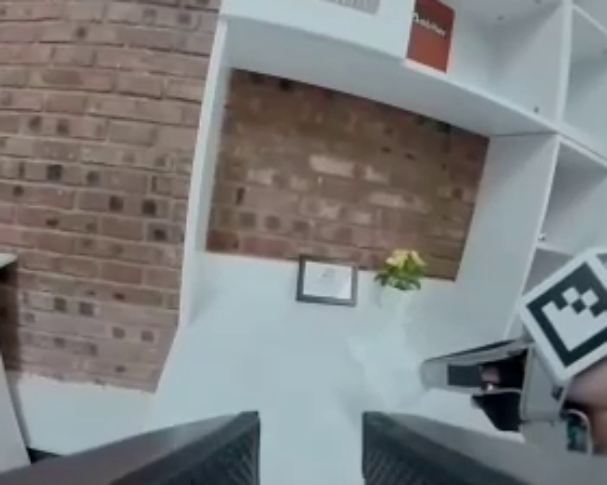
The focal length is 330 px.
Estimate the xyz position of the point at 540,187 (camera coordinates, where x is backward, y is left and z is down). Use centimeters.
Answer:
(-64.5, -54.1, -13.0)

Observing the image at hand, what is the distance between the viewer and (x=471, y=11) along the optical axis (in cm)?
71.1

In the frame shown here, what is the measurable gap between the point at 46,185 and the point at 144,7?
50.3 cm

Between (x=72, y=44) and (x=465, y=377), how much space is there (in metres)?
1.01

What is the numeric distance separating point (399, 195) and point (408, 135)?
6.68 inches

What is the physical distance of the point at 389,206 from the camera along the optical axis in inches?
34.93

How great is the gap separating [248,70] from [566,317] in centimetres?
73.5

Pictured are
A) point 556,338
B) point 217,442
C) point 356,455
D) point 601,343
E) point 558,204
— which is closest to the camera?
point 217,442

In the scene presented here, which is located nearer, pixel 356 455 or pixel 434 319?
pixel 356 455

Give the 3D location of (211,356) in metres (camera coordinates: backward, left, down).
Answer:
(-0.480, 0.143, 0.176)

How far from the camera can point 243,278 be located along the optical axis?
30.25 inches

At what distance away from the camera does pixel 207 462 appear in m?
0.08

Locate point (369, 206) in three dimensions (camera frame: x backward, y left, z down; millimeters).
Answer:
(-877, -180, -98)

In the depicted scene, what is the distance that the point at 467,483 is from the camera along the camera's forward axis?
0.06m

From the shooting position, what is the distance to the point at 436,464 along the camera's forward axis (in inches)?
2.75

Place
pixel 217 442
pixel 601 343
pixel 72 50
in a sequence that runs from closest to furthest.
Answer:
pixel 217 442 → pixel 601 343 → pixel 72 50

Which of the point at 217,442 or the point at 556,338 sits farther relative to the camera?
the point at 556,338

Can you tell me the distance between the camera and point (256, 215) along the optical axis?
82.8 centimetres

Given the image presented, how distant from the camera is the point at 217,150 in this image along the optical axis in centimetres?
76.6

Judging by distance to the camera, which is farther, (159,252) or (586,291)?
(159,252)

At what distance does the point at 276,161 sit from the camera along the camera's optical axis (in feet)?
2.64

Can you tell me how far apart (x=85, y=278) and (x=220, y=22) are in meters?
0.71

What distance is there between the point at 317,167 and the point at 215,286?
0.39 metres
